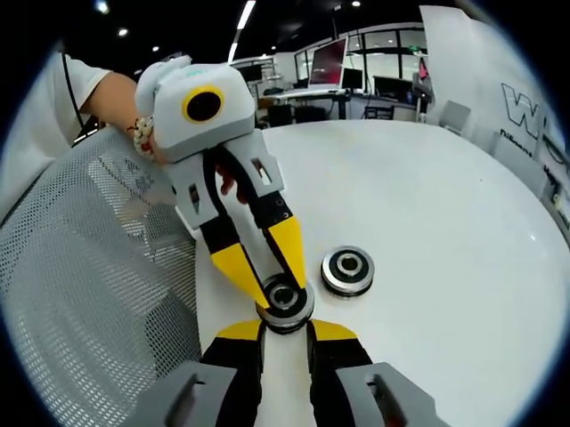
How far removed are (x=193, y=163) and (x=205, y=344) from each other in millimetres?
141

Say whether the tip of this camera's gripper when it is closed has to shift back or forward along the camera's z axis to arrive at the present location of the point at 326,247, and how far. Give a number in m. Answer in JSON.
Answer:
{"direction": "forward", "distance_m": 0.050}

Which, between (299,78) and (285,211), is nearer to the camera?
(285,211)

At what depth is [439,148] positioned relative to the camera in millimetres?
397

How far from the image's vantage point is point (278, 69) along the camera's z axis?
3.689 meters

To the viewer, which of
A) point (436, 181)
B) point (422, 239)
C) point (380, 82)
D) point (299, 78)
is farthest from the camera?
point (299, 78)

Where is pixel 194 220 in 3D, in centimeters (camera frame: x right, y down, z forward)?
(-6.4, -0.5, 11.9)

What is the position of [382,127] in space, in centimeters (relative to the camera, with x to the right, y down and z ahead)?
(32.4, -34.0, 51.5)

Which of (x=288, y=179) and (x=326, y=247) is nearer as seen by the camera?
(x=326, y=247)

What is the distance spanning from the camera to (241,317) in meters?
0.133

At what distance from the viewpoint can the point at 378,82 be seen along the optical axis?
2.108 m

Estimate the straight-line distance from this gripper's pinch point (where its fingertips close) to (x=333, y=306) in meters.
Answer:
0.033

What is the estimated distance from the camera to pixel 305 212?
217 mm

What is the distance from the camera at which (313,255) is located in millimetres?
170

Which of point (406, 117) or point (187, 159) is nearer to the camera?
point (187, 159)

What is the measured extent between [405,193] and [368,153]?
149 mm

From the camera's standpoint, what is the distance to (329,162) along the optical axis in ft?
1.023

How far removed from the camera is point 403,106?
155.7cm

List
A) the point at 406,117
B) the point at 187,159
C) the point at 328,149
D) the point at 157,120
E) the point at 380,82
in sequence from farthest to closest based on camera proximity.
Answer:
the point at 380,82 > the point at 406,117 > the point at 328,149 > the point at 187,159 > the point at 157,120

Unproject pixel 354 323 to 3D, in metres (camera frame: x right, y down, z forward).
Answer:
(0.050, 0.071, 0.120)

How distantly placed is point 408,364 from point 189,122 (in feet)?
0.742

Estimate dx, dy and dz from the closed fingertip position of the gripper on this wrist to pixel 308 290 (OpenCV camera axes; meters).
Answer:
(0.011, -0.017, 0.003)

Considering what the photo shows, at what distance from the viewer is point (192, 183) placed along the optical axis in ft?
0.408

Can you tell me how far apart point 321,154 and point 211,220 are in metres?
0.284

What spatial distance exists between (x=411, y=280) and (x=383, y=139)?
421 mm

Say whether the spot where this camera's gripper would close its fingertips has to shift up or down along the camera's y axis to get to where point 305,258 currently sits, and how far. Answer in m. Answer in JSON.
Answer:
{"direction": "up", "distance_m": 0.034}

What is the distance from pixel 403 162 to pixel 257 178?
0.322 m
